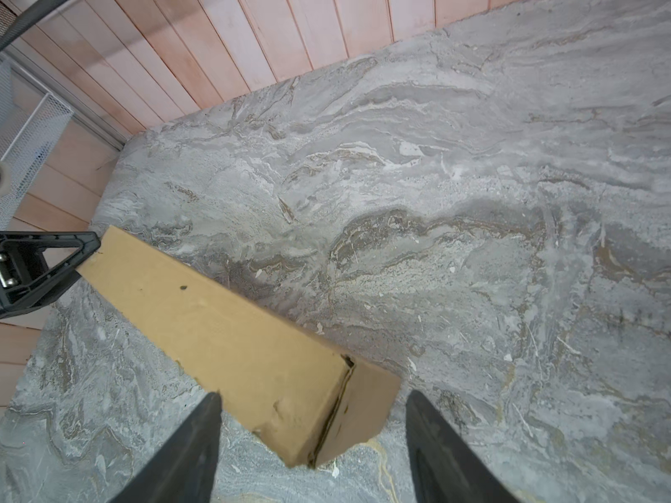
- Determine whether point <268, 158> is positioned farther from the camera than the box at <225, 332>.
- Yes
